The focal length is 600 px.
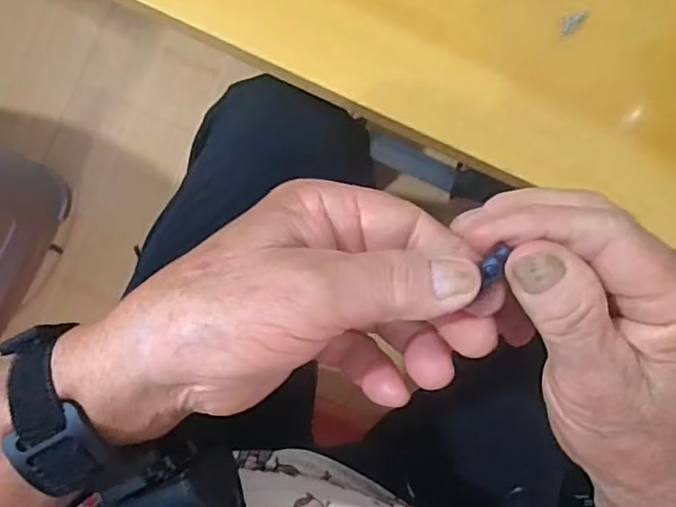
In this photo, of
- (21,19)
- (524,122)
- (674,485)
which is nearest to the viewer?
(674,485)

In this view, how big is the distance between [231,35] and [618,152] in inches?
8.50

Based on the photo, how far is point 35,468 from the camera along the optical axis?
0.624 feet

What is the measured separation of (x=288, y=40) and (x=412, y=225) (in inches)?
6.45

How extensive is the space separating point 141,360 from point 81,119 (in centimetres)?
67.6

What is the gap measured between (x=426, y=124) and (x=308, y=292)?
0.189 meters

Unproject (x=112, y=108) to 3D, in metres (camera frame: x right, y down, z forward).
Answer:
(-0.290, -0.179, 0.779)

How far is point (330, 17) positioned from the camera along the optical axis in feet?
1.105

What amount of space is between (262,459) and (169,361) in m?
0.145

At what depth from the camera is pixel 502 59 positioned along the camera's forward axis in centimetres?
35.1

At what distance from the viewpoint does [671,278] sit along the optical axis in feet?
0.639

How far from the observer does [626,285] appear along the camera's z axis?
0.197 metres

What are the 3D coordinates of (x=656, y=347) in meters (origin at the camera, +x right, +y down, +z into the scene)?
(0.100, 0.031, 0.199)

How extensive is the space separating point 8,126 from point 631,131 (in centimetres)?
69.3

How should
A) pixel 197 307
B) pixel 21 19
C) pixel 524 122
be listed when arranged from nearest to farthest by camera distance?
pixel 197 307
pixel 524 122
pixel 21 19

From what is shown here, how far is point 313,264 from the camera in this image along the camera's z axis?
0.184 metres

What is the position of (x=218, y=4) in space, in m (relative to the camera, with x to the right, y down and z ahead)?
(-0.063, -0.123, 0.324)

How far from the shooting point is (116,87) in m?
0.781

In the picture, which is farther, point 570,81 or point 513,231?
point 570,81

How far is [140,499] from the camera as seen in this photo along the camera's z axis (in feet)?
0.705

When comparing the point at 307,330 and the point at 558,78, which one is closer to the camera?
the point at 307,330

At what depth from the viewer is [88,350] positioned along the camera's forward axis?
0.612ft

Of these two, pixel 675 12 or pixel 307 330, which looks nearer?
pixel 307 330
